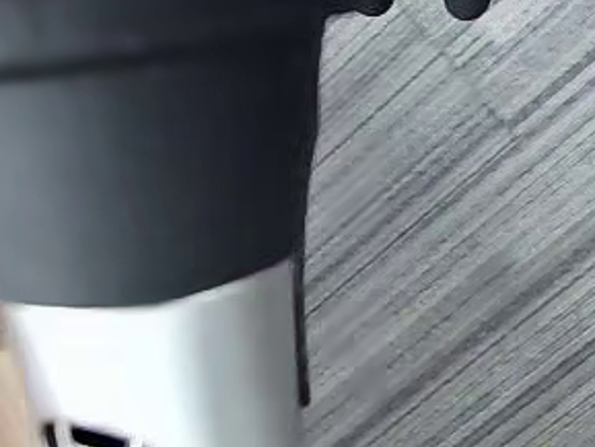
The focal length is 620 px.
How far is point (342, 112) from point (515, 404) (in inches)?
13.09

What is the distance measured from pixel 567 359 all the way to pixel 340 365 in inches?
8.64

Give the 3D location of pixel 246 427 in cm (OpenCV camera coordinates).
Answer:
(-0.4, 1.8, 5.7)

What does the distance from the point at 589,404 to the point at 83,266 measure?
593 millimetres

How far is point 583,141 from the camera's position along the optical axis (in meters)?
0.549

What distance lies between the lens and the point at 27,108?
4.6 centimetres

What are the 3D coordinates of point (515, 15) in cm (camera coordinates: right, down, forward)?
(21.4, -20.4, 57.4)

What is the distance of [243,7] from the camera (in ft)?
0.164

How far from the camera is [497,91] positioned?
580 mm

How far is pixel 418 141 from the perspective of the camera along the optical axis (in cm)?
61.2

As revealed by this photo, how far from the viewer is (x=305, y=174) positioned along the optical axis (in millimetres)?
64

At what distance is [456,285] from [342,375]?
0.149 m

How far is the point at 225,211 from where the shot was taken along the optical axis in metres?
0.055

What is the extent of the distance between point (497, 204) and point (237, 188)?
561 mm

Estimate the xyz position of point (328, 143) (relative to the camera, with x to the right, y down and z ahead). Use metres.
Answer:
(0.033, -0.086, 0.653)

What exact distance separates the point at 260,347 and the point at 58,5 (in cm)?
3.4

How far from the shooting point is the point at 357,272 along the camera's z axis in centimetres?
63.7

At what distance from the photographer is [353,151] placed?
2.100 feet
